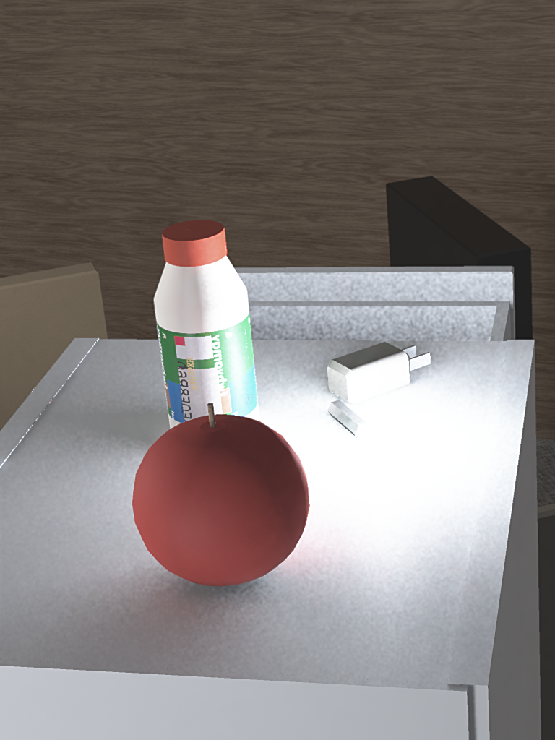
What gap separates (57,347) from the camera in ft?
8.909

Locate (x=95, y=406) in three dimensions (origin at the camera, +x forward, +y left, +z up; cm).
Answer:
(81.6, 9.7, -2.0)

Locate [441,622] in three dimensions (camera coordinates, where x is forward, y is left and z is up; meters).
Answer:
(0.604, -0.065, -0.100)

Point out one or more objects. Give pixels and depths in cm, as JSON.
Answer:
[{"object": "plug", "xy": [373, 371], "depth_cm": 78.7}, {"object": "bottle", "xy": [204, 326], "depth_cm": 72.7}]

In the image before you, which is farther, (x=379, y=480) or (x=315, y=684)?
(x=379, y=480)

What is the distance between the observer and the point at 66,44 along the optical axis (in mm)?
4059

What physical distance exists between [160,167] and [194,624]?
356.0 cm

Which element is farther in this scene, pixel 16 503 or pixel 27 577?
pixel 16 503

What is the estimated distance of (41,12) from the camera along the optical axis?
404.9 cm

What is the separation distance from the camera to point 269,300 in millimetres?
1034

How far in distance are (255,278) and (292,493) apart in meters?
0.426

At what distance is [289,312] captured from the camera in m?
1.026

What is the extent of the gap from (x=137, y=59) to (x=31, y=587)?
3474 millimetres

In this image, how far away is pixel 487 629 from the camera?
1.955 ft

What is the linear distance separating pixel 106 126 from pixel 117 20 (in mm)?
296

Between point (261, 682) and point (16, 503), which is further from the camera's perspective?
point (16, 503)

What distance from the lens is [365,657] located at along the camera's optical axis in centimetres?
58.7

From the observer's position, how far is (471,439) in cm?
74.5
